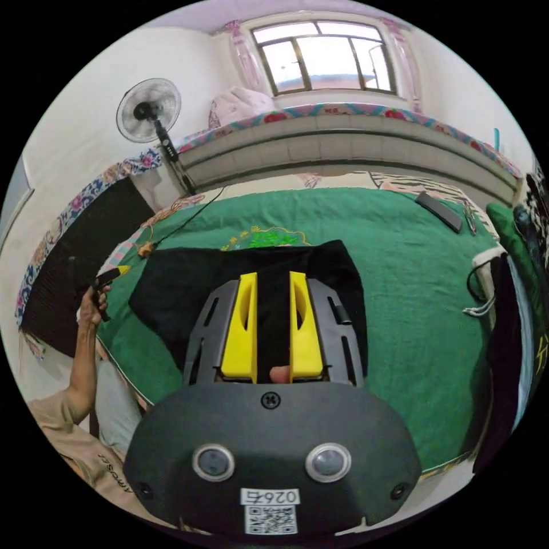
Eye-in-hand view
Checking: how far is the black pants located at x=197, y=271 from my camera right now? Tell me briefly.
17 inches.

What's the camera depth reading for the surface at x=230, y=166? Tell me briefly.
I'd estimate 48 inches.

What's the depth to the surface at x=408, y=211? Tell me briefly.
It's about 16 inches away.

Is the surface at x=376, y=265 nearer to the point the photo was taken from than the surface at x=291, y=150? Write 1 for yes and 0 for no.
1

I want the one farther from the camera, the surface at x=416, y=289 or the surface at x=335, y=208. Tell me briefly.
It would be the surface at x=335, y=208.

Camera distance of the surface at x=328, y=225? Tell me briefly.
Depth: 18 inches.

